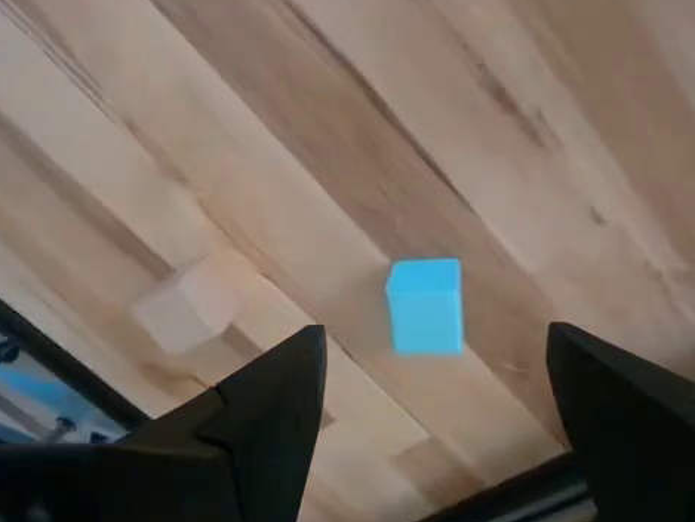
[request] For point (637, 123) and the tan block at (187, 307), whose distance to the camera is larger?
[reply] the tan block at (187, 307)
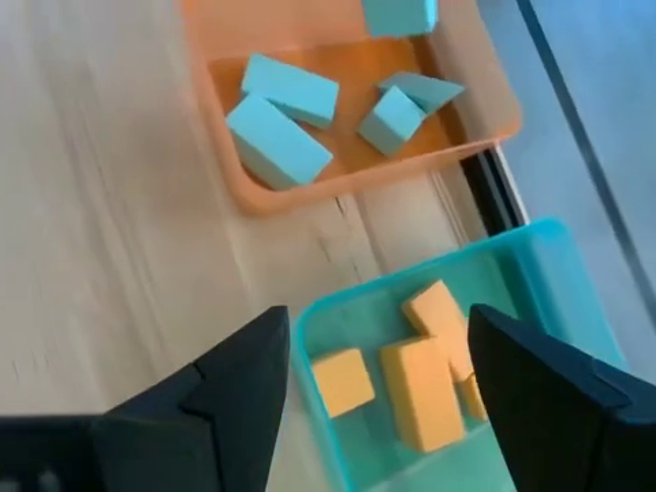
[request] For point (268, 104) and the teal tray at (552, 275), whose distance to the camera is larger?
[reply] the teal tray at (552, 275)
